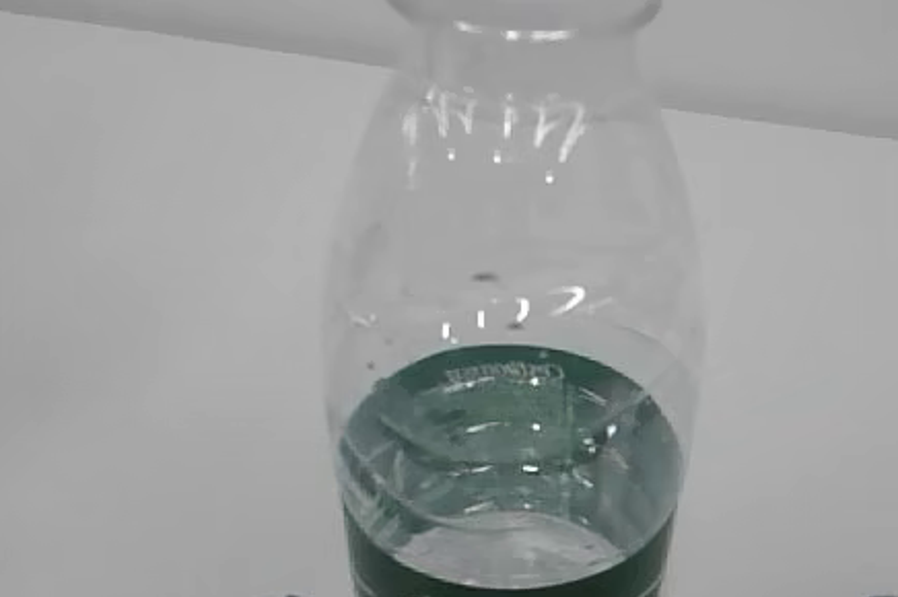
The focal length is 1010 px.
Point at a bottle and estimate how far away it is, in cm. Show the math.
Pixel: (511, 313)
Edges: (326, 392), (697, 392)
Size in pixels = 697 - 326 = 371 px
Physical size ≈ 11.0 cm
Depth = focal length * physical size / size in pixels = 1010 * 11.0 / 371 = 29.9 cm
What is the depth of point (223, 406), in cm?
29.2
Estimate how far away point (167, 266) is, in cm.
34.3
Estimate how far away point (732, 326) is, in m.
0.333
